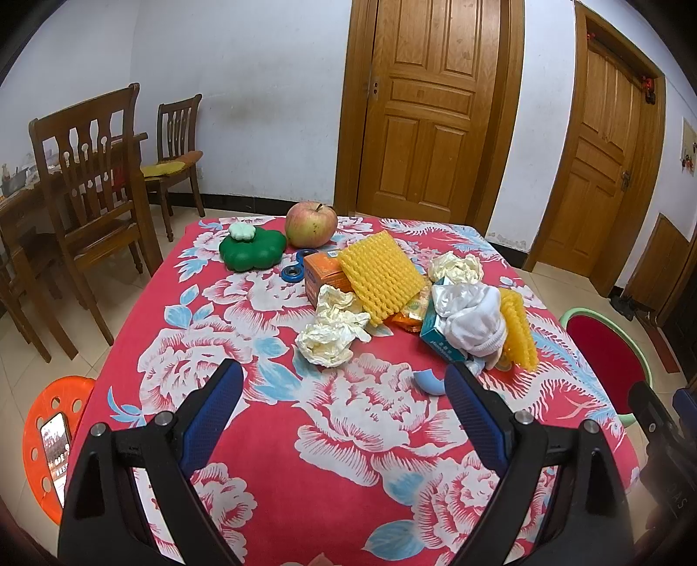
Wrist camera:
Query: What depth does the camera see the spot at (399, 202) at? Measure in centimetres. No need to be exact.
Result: 178 cm
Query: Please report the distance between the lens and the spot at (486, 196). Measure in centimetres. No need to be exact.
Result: 135 cm
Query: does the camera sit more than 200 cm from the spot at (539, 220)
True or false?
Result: false
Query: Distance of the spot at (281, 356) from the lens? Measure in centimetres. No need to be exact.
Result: 23 cm
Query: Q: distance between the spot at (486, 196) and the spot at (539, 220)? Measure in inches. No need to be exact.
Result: 16 in
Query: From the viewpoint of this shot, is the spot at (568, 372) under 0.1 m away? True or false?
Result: false
